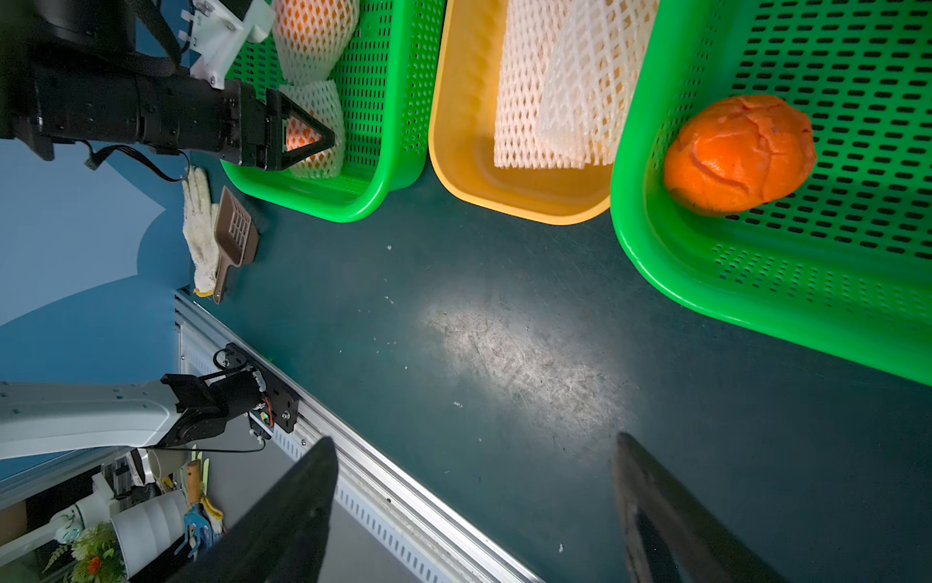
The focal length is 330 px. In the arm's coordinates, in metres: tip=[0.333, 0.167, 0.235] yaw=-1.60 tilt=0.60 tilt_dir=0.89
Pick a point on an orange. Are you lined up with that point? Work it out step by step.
Orange: at (742, 152)
Spot straight below the gripper: (589, 309)
Offset right in the image ≈ 0.084 m
Offset up in the image ≈ 0.102 m
Image right, in the arm's axes = (cos(yaw), sin(yaw)) = (cos(-1.60), sin(-1.60)) = (-0.029, -1.000)
Image up, in the arm's axes = (-sin(yaw), cos(yaw)) = (1.000, -0.029)
Move = offset right * image right + offset up * image up = 0.084 * (-0.029, -1.000) + 0.102 * (1.000, -0.029) = (0.100, -0.087) m
Target = tip + move = (0.333, 0.167) + (0.100, -0.087) = (0.433, 0.080) m
Length of the move = sqrt(0.100^2 + (-0.087)^2) = 0.133 m
Lined up (within 0.02 m)? 0.133 >= 0.02, so no
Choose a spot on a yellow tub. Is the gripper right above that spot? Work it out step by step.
Yellow tub: at (555, 197)
Spot straight below the gripper: (589, 309)
Offset right in the image ≈ -0.032 m
Offset up in the image ≈ 0.092 m
Image right, in the arm's axes = (cos(yaw), sin(yaw)) = (cos(-1.60), sin(-1.60)) = (-0.029, -1.000)
Image up, in the arm's axes = (-sin(yaw), cos(yaw)) = (1.000, -0.029)
Move = offset right * image right + offset up * image up = -0.032 * (-0.029, -1.000) + 0.092 * (1.000, -0.029) = (0.093, 0.029) m
Target = tip + move = (0.333, 0.167) + (0.093, 0.029) = (0.426, 0.196) m
Length of the move = sqrt(0.093^2 + 0.029^2) = 0.097 m
Lined up (within 0.02 m)? 0.097 >= 0.02, so no
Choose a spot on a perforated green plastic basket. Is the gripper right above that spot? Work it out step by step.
Perforated green plastic basket: at (813, 270)
Spot straight below the gripper: (589, 309)
Offset right in the image ≈ 0.136 m
Offset up in the image ≈ 0.042 m
Image right, in the arm's axes = (cos(yaw), sin(yaw)) = (cos(-1.60), sin(-1.60)) = (-0.029, -1.000)
Image up, in the arm's axes = (-sin(yaw), cos(yaw)) = (1.000, -0.029)
Move = offset right * image right + offset up * image up = 0.136 * (-0.029, -1.000) + 0.042 * (1.000, -0.029) = (0.038, -0.137) m
Target = tip + move = (0.333, 0.167) + (0.038, -0.137) = (0.371, 0.030) m
Length of the move = sqrt(0.038^2 + (-0.137)^2) = 0.142 m
Lined up (within 0.02 m)? 0.142 >= 0.02, so no
